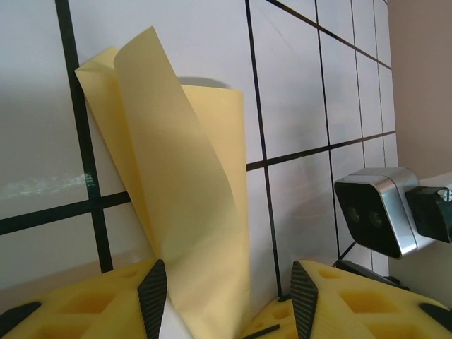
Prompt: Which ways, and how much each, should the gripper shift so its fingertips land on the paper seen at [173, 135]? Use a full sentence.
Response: For the jaws to reach the paper, they need to travel 0.7 inches left, 1.6 inches up and 0.8 inches forward.

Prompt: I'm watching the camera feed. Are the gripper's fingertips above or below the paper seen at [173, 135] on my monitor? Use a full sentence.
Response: In the image, the gripper's fingertips are below the paper seen at [173, 135].

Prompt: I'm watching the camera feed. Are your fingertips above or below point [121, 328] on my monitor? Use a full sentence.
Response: In the picture, the fingertips are above point [121, 328].

